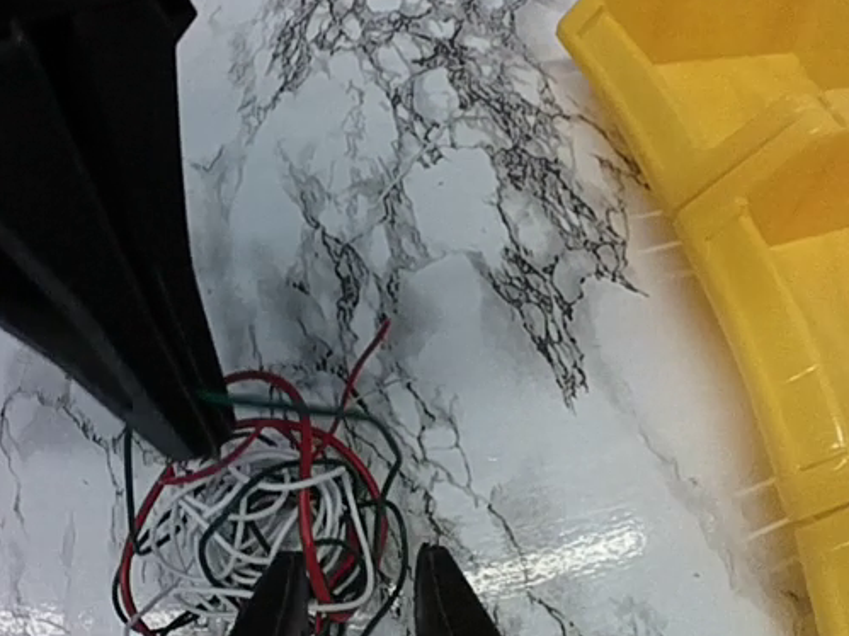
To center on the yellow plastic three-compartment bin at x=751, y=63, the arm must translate right.
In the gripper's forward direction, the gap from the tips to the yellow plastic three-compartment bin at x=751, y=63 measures 24 cm.
